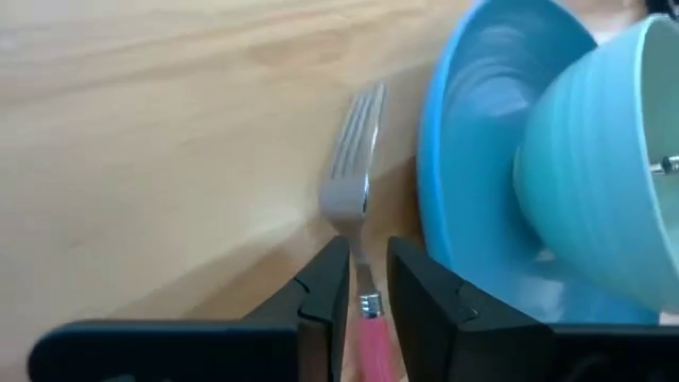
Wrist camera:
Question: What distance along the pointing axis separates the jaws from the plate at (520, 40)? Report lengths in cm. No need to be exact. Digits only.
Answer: 14

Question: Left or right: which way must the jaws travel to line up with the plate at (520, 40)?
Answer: right

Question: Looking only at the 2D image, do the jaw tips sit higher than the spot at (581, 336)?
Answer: Yep.

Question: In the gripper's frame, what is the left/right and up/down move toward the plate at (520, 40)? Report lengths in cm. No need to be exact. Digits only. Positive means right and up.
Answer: [10, 7]

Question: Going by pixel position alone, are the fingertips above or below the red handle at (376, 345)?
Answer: Above.

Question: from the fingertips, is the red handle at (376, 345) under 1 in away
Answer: Nope.

